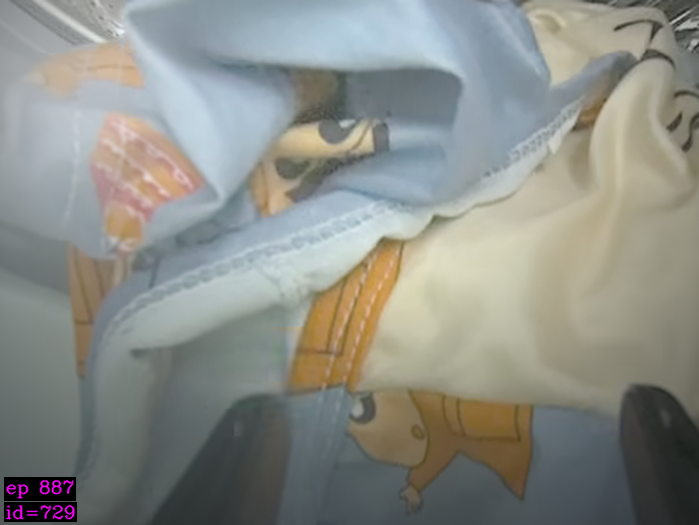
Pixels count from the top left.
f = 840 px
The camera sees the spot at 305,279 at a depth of 160 millimetres.
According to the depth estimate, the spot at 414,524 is 167 millimetres from the camera.
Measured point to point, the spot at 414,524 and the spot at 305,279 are 53 millimetres apart.
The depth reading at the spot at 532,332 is 154 millimetres.
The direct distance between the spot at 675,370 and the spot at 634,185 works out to 39 millimetres.
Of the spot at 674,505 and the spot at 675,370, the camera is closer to the spot at 674,505.
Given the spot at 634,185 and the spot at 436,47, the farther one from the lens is the spot at 634,185.
